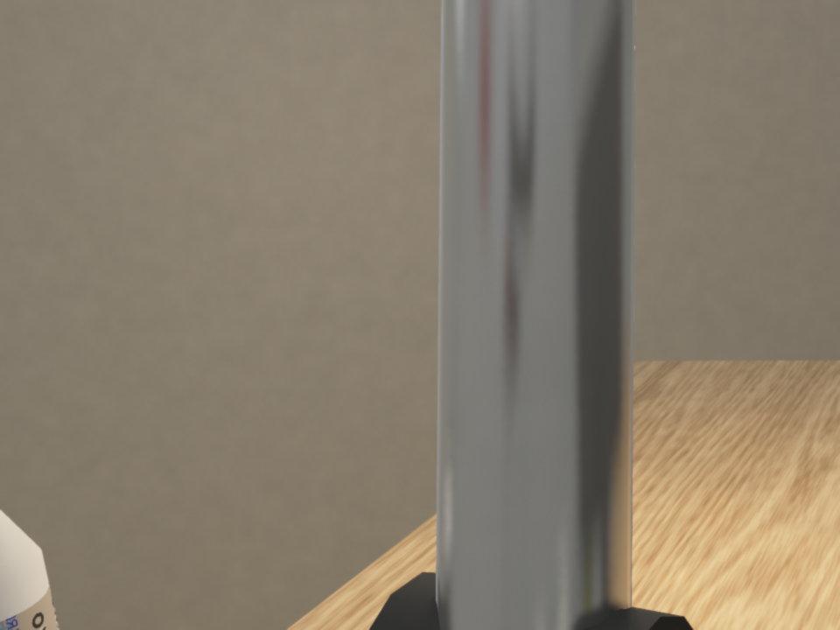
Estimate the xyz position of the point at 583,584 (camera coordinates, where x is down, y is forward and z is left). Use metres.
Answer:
(0.089, 0.333, -0.054)

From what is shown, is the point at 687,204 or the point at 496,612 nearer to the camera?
the point at 496,612

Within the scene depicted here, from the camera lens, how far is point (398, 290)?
249.7cm

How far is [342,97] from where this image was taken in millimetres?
2404

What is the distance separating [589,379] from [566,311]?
2.4 centimetres

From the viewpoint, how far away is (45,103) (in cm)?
230.9

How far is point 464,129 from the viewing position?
13.66 inches

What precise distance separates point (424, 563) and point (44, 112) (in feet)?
5.827

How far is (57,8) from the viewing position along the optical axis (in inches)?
89.82

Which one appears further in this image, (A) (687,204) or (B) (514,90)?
(A) (687,204)

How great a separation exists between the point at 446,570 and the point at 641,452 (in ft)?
2.679

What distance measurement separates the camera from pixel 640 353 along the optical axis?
8.582 ft

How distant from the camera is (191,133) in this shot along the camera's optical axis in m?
2.366

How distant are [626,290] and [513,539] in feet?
0.306

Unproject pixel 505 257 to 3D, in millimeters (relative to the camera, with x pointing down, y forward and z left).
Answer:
(-19, 335, -28)

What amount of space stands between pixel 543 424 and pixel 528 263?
5.3 cm

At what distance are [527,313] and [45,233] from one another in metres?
2.222

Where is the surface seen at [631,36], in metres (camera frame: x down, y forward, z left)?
(-0.098, 0.355, -0.074)

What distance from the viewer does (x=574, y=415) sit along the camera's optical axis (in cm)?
33.3

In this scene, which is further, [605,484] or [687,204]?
[687,204]

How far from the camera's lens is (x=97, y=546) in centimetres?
248.6
